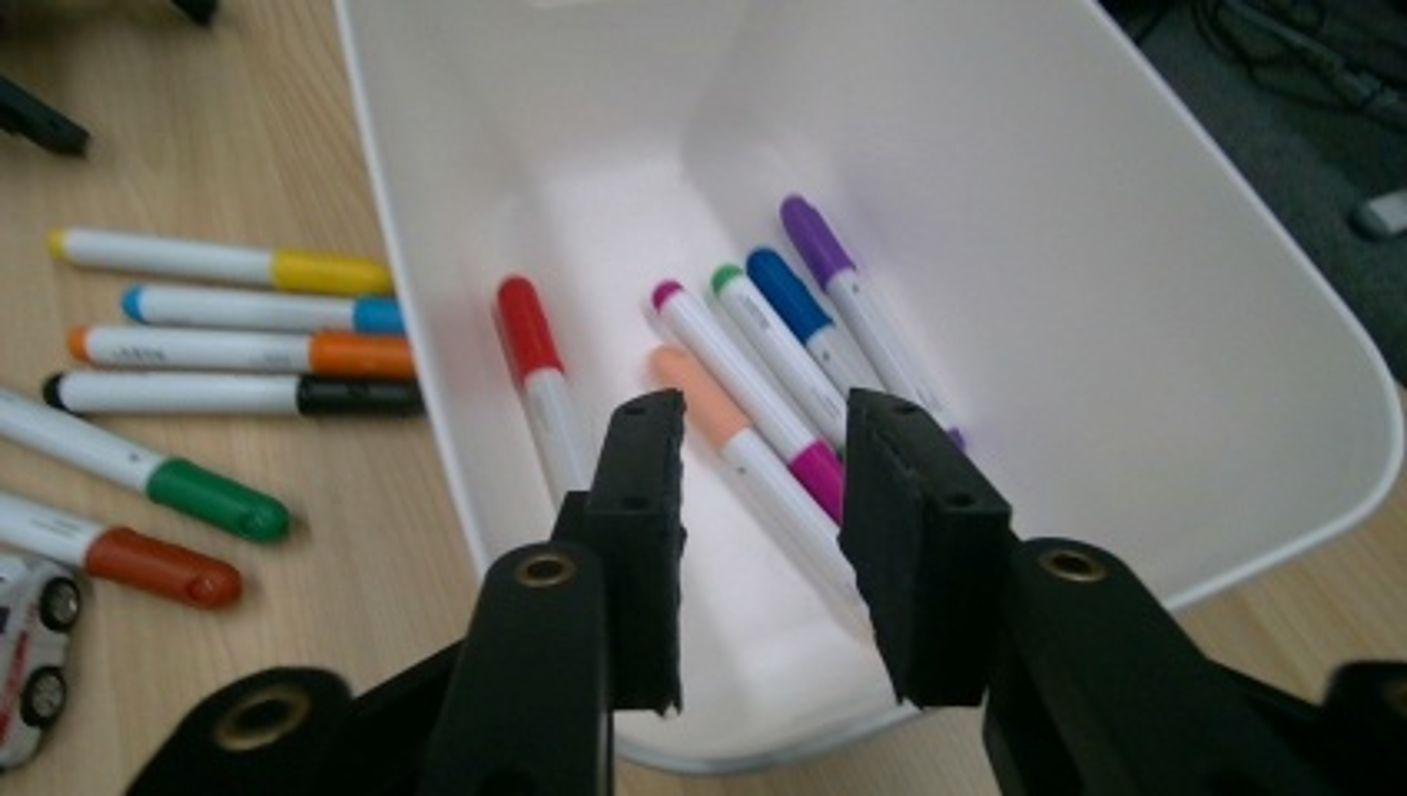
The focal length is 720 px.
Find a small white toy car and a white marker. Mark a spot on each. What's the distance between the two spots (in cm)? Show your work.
Small white toy car: pixel (41, 601), depth ≈ 22.3 cm
White marker: pixel (788, 359), depth ≈ 28.8 cm
Difference in the image plane ≈ 25.2 cm
Depth difference = 28.8 - 22.3 = 6.5 cm
Total distance = √(difference in the image plane² + depth difference²) = √(25.2² + 6.5²) = 26.0 cm
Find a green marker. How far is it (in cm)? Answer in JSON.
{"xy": [177, 485], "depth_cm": 24.1}
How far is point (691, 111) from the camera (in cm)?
32.0
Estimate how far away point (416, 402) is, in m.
0.27
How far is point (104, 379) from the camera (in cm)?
25.7
